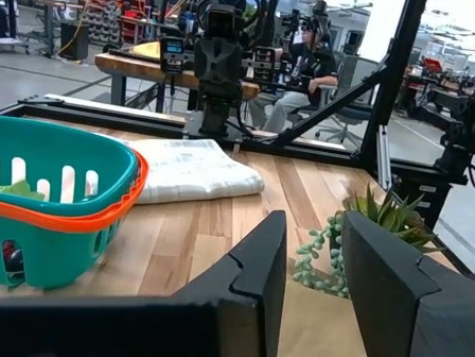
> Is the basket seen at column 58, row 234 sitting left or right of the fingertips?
left
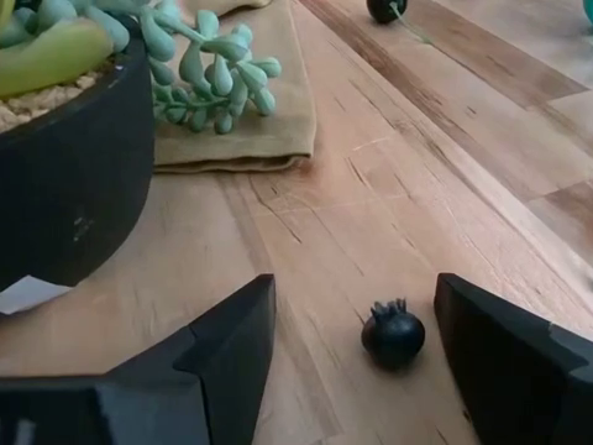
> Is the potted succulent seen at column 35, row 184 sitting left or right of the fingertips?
left
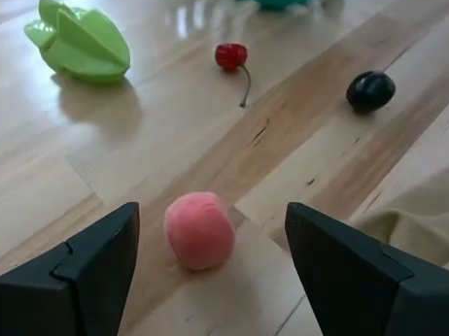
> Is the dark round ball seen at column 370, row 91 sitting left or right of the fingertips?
right
